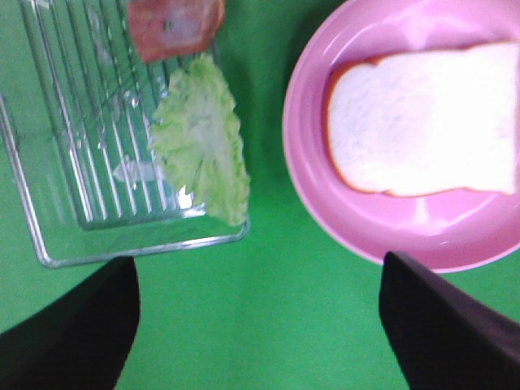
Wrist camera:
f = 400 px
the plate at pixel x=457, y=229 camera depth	303 mm
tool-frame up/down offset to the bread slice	up 10 mm
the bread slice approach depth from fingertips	161 mm
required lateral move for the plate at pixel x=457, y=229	right
